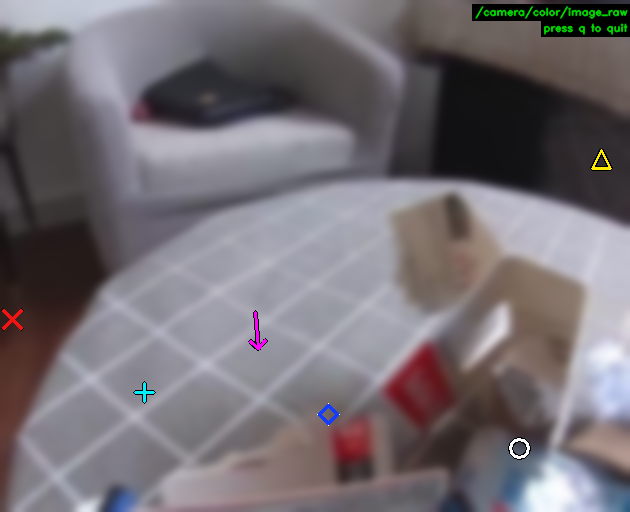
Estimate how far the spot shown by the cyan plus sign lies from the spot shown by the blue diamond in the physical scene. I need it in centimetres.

7.7

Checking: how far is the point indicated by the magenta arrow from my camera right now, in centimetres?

21.9

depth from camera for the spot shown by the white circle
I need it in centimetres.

14.5

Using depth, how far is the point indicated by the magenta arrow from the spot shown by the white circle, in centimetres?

12.1

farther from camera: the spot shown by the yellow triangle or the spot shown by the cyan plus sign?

spot shown by the yellow triangle

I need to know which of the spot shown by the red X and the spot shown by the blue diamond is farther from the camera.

spot shown by the red X

